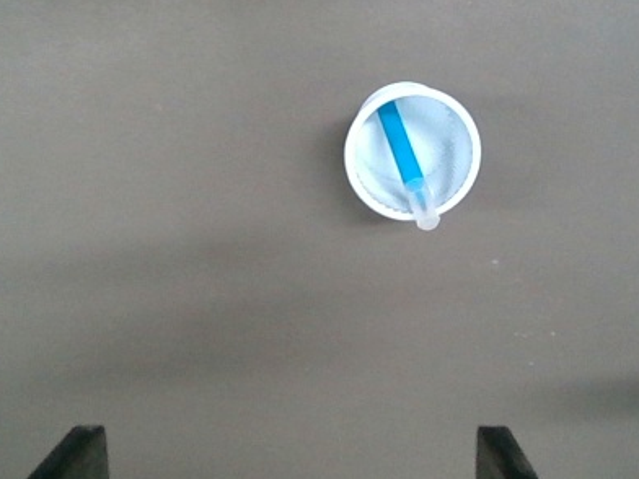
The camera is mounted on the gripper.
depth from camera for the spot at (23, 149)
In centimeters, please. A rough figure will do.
About 54 centimeters.

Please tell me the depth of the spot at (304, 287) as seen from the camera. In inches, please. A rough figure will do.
About 22 inches.

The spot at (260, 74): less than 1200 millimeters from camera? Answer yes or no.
Yes.

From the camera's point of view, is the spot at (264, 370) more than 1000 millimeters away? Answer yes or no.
No.

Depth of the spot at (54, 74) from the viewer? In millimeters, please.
About 516 millimeters.

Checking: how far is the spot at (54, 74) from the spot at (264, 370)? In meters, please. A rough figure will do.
About 0.31 meters.

